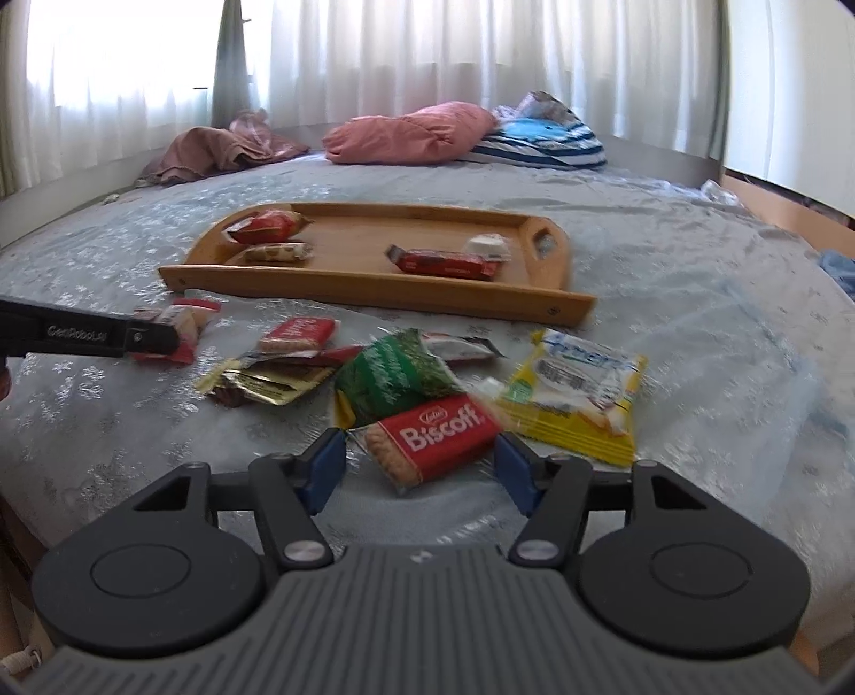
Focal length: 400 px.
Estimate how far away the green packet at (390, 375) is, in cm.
19.8
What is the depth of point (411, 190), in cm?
73.2
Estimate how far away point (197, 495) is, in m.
0.07
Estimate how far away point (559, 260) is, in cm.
31.8
